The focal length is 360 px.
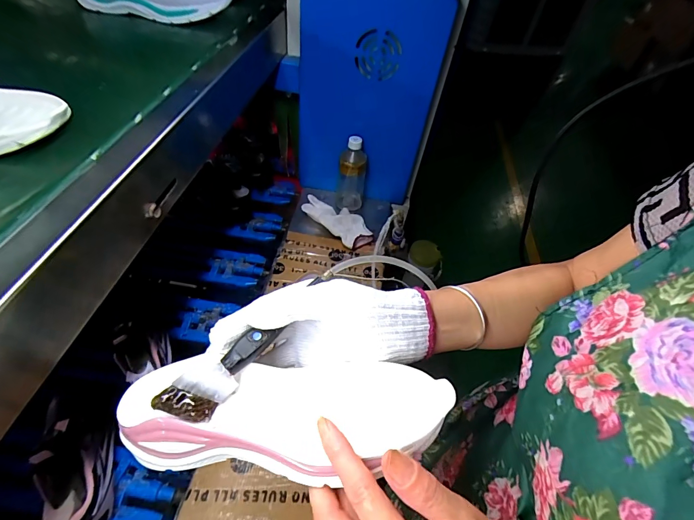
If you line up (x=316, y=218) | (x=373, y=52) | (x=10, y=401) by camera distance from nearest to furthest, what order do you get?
(x=10, y=401) → (x=373, y=52) → (x=316, y=218)

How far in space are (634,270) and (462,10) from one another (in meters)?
0.46

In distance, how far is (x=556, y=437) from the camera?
205 millimetres

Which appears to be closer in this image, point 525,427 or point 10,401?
point 525,427

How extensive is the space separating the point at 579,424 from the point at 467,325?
127 millimetres

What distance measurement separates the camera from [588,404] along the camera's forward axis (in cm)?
19.1

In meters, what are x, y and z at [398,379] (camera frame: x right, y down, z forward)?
(0.040, 0.093, 0.275)

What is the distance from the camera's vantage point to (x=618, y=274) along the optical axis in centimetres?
21.9

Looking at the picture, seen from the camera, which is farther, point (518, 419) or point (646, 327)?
point (518, 419)

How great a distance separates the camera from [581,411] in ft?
0.64

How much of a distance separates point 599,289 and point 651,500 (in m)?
0.12

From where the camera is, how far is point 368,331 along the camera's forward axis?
28.6cm

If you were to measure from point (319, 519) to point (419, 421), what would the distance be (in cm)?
9.1

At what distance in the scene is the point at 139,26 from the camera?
1.881ft

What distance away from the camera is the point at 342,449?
20.7 cm

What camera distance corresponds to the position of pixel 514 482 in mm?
280

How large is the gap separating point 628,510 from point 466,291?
189mm

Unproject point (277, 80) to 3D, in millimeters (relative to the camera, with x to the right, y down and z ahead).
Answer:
(-140, -362, 717)

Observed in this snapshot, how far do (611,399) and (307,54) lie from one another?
2.244ft

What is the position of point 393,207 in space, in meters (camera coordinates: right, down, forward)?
(0.122, -0.139, 0.942)

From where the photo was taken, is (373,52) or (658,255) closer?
(658,255)

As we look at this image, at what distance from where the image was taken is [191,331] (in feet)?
2.18

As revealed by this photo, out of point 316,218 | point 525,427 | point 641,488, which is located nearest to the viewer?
point 641,488
